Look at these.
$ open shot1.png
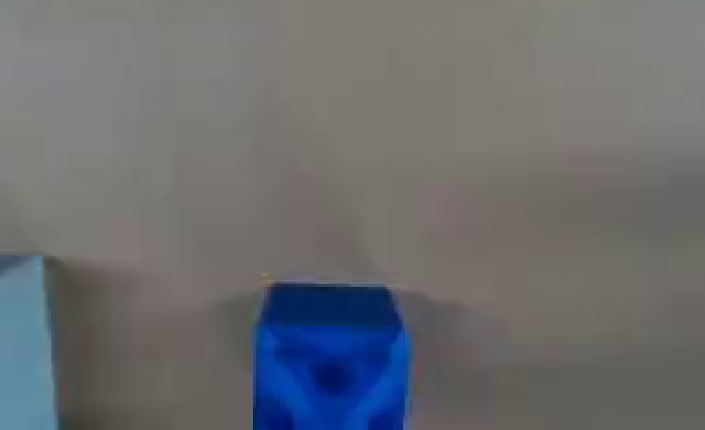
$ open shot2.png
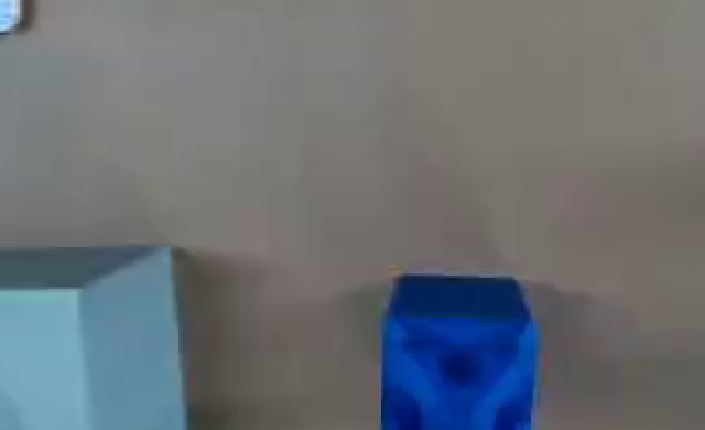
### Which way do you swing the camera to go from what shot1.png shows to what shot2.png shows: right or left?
Left.

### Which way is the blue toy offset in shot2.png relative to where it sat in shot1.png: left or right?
Right.

